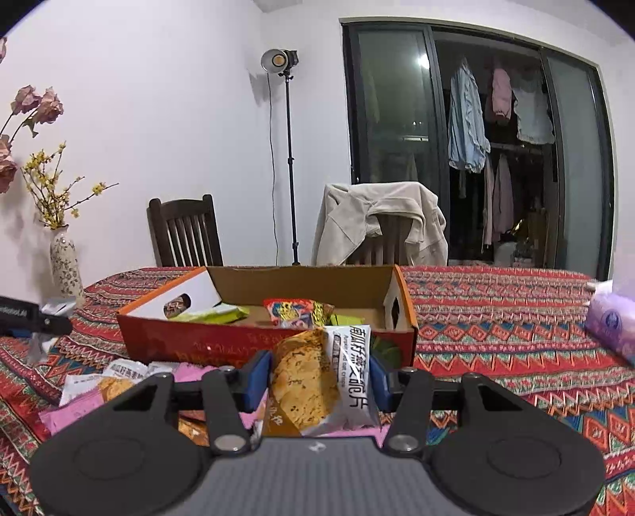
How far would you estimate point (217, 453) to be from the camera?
0.174ft

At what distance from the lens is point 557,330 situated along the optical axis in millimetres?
325

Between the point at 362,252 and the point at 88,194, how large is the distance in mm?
1077

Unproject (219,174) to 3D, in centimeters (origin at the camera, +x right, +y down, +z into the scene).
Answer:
(-49.1, -55.8, 134.2)

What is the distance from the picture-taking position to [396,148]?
189.3 centimetres

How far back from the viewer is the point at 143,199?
877 millimetres

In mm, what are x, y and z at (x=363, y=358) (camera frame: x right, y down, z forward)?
(18, 29, 115)

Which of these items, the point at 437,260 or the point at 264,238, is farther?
the point at 264,238

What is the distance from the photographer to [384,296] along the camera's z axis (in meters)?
0.453

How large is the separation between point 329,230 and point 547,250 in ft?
10.765

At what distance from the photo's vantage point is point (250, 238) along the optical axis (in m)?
1.663

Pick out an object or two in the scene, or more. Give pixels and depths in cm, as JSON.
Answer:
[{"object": "orange-and-white packet", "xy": [322, 381], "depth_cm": 11.1}]

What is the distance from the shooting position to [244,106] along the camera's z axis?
59.21 inches

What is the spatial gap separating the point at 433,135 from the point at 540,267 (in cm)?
252.6

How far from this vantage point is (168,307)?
0.392 m

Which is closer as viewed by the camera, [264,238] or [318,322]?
[318,322]

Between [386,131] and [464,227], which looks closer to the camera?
[386,131]

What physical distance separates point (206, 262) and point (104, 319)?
0.810 meters
